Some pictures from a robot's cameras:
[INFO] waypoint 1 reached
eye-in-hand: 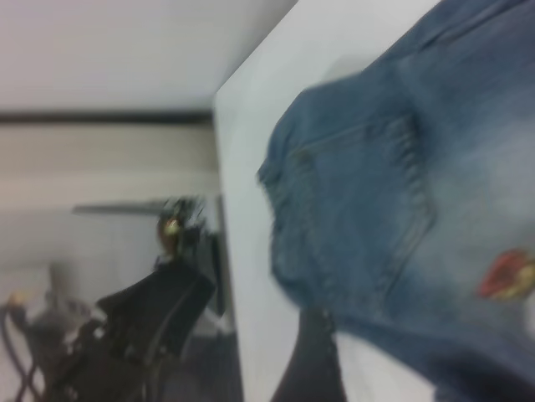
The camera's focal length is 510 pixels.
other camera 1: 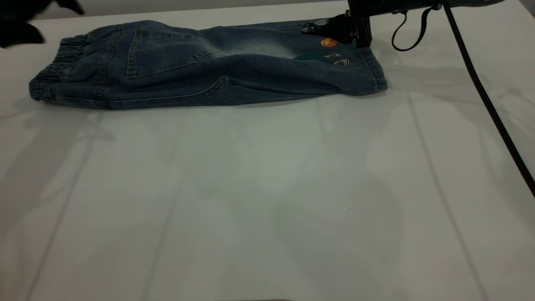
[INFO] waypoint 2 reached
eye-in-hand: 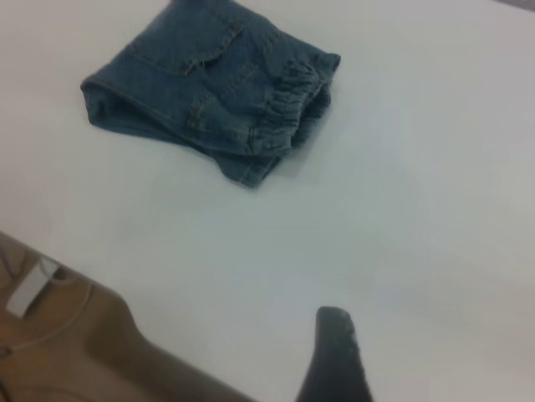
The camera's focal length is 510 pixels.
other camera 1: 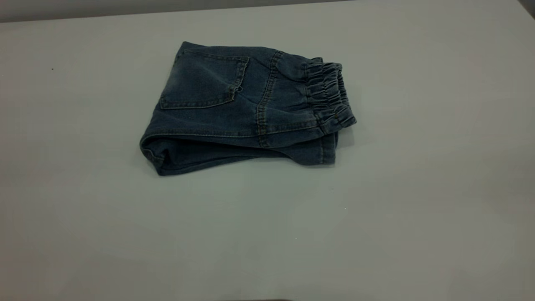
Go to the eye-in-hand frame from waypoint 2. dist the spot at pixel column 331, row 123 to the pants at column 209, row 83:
13.4 cm
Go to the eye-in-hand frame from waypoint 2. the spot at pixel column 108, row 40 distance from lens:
66.0 cm
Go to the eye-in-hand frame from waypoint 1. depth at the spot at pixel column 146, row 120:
104.1 cm
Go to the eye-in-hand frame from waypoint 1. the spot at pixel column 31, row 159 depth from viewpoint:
97.1 cm
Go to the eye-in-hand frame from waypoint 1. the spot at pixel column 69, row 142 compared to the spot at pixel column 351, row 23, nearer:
The spot at pixel column 351, row 23
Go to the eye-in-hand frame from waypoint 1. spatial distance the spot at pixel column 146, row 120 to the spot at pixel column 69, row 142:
15.4 cm
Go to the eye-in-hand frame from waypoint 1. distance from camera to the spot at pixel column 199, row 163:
107.2 cm
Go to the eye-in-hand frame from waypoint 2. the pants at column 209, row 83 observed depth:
53.7 cm
